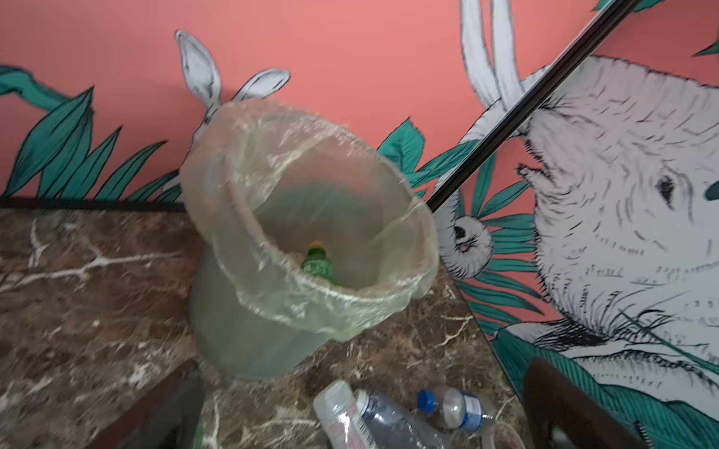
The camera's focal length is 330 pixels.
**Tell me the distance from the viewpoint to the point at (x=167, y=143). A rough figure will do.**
51 centimeters

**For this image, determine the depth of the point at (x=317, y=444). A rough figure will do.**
50 centimeters

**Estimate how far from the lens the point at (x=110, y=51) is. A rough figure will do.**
38 centimeters

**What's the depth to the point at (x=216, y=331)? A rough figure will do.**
43 centimeters

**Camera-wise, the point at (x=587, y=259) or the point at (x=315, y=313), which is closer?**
the point at (x=315, y=313)

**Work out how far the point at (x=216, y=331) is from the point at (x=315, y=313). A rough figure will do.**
19 centimeters

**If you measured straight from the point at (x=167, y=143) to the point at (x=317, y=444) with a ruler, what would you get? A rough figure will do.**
48 centimeters

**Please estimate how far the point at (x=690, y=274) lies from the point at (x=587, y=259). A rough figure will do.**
16 centimeters

